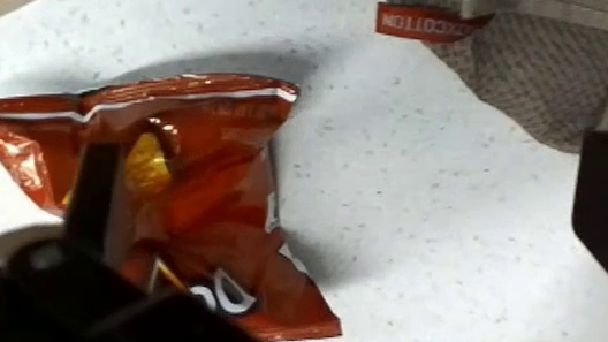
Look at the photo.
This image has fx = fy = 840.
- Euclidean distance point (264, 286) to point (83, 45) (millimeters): 122
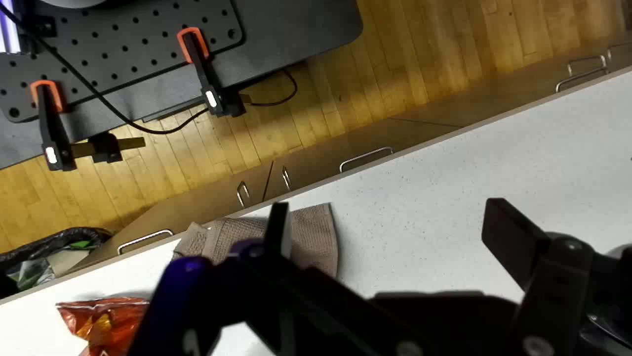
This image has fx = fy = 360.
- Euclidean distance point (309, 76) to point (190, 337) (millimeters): 1386
